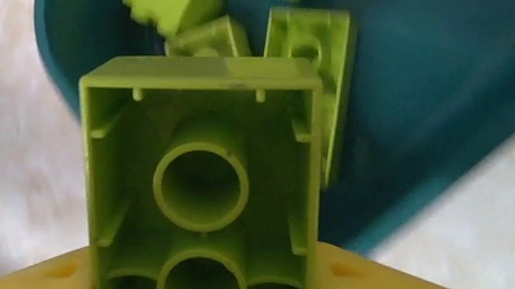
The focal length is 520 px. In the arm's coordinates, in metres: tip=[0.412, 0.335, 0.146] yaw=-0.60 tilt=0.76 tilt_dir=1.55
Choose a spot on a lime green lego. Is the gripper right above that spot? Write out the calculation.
Lime green lego: at (202, 145)
Spot straight below the gripper: (199, 271)
Offset right in the image ≈ 0.012 m
Offset up in the image ≈ 0.022 m
Image right, in the arm's axes = (cos(yaw), sin(yaw)) = (cos(-0.60), sin(-0.60)) = (0.825, -0.565)
Image up, in the arm's axes = (-sin(yaw), cos(yaw)) = (0.565, 0.825)
Move = offset right × image right + offset up × image up = 0.012 × (0.825, -0.565) + 0.022 × (0.565, 0.825) = (0.022, 0.011) m
Goal = tip + move = (0.412, 0.335) + (0.022, 0.011) = (0.434, 0.346) m
Length of the move = √(0.022² + 0.011²) = 0.025 m
Lined up (within 0.02 m)? 0.025 ≥ 0.02, so no
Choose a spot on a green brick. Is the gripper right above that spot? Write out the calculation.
Green brick: at (164, 0)
Spot straight below the gripper: (199, 271)
Offset right in the image ≈ -0.064 m
Offset up in the image ≈ 0.087 m
Image right, in the arm's axes = (cos(yaw), sin(yaw)) = (cos(-0.60), sin(-0.60)) = (0.825, -0.565)
Image up, in the arm's axes = (-sin(yaw), cos(yaw)) = (0.565, 0.825)
Move = offset right × image right + offset up × image up = -0.064 × (0.825, -0.565) + 0.087 × (0.565, 0.825) = (-0.004, 0.108) m
Goal = tip + move = (0.412, 0.335) + (-0.004, 0.108) = (0.408, 0.443) m
Length of the move = √((-0.004)² + 0.108²) = 0.108 m
Lined up (within 0.02 m)? 0.108 ≥ 0.02, so no
